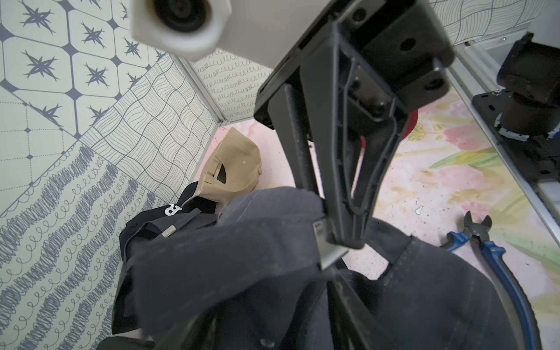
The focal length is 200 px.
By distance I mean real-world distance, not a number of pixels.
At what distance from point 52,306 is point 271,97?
526mm

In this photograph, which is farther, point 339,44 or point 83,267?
point 83,267

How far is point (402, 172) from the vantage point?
38.0cm

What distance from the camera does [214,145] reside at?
703 millimetres

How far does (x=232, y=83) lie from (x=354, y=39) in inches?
27.65

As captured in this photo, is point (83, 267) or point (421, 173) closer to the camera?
point (421, 173)

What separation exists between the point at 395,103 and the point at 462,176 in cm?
34.8

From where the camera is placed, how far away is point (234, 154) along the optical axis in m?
0.520

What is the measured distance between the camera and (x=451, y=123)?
40.1 centimetres

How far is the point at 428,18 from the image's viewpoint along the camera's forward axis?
85 mm

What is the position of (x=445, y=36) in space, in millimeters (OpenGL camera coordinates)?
(78, 58, -91)

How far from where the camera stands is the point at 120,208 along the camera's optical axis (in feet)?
1.510

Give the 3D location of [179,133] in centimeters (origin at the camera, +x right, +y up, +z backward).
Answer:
(-31.8, 11.3, -64.6)

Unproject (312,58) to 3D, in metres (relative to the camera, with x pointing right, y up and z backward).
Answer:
(0.017, 0.048, -0.090)

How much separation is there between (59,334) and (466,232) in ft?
2.252

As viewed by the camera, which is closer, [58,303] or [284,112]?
[284,112]

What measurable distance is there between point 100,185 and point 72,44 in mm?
287

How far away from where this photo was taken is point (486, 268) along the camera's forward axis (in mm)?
258

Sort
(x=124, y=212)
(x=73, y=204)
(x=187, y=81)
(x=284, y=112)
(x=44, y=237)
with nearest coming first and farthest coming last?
(x=284, y=112) → (x=44, y=237) → (x=73, y=204) → (x=124, y=212) → (x=187, y=81)

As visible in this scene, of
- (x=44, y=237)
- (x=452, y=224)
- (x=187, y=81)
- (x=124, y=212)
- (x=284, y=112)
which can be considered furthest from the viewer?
(x=187, y=81)

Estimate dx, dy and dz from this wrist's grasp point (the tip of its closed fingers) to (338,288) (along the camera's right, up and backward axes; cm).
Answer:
(2.5, 0.5, 1.5)

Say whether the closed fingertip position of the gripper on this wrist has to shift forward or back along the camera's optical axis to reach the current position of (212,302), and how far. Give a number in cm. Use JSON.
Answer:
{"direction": "back", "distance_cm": 4.8}

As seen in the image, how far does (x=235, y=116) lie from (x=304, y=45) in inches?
30.20

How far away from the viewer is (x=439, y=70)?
93 mm

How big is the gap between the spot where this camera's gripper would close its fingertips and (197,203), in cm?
43.8

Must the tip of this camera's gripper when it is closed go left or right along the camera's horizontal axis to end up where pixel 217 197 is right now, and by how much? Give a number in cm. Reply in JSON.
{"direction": "left", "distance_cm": 12.3}

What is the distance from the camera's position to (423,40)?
0.091 metres
